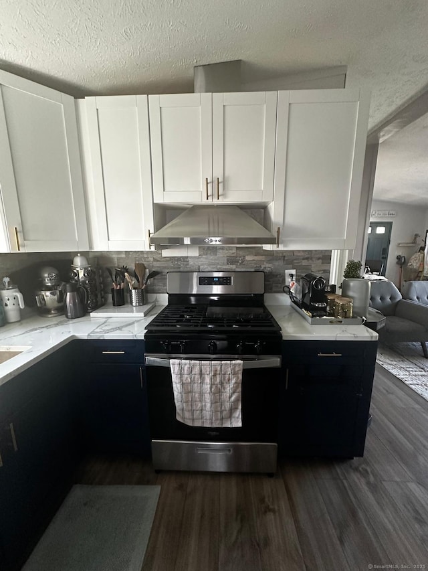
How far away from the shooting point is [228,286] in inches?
77.8

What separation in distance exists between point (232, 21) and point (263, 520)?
8.67ft

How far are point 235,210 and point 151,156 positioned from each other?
26.1 inches

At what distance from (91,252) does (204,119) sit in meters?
1.40

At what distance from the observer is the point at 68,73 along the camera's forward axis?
152 cm

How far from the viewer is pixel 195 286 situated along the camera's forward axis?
199cm

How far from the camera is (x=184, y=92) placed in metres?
1.78

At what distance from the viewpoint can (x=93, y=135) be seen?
1.58 m

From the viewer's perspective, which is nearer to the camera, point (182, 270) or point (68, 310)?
point (68, 310)

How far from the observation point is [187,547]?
122 centimetres

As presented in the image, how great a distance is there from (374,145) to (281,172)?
6.79ft

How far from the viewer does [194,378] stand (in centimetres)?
139

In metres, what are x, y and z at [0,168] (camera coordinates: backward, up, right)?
(-1.34, 0.66, -1.21)

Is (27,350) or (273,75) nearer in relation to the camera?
(27,350)

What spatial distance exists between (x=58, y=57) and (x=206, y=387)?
210 cm

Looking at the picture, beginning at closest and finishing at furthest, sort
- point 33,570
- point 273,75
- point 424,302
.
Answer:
point 33,570
point 273,75
point 424,302

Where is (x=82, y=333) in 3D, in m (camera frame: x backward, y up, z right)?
(-1.48, -0.30, -0.82)

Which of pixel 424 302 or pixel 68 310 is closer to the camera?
pixel 68 310

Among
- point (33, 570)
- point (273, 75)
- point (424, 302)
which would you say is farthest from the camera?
point (424, 302)

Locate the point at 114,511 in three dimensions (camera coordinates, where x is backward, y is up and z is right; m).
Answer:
(-1.37, -1.30, -0.58)

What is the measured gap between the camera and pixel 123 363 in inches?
59.1

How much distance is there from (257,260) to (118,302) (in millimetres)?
1199

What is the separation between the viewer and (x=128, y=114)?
1545 millimetres
